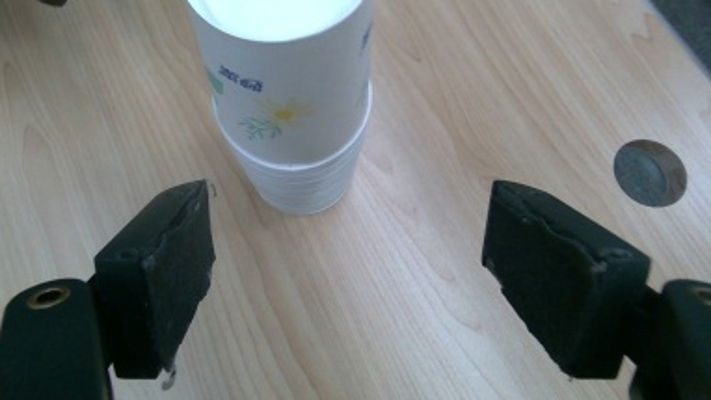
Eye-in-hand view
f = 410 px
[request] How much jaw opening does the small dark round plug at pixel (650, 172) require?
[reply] 4.8cm
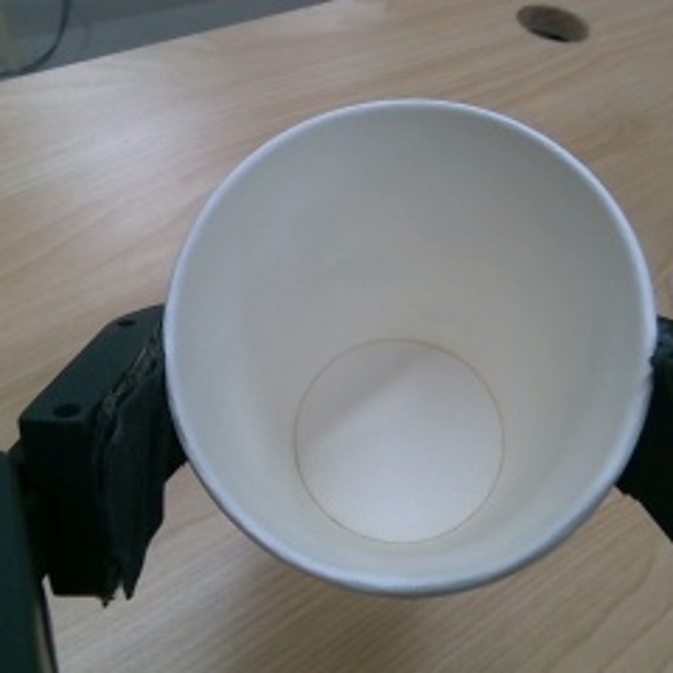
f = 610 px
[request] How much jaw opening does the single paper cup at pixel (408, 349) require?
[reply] 6.9cm
